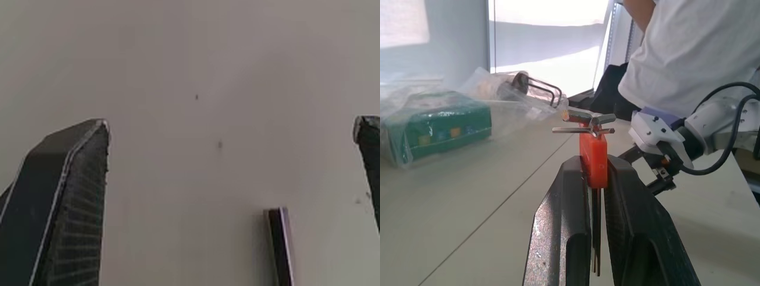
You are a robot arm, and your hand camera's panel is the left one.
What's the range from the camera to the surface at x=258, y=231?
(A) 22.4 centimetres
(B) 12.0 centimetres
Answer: (B) 12.0 centimetres
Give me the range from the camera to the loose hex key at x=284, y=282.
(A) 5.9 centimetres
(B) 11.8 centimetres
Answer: (B) 11.8 centimetres
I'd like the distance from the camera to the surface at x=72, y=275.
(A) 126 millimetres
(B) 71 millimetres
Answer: (B) 71 millimetres
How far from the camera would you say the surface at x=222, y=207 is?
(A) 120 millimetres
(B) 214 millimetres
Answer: (A) 120 millimetres
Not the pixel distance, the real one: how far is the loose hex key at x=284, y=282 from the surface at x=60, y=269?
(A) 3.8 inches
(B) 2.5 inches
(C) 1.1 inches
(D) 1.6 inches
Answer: (B) 2.5 inches
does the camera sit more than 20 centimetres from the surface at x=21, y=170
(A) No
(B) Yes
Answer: (A) No
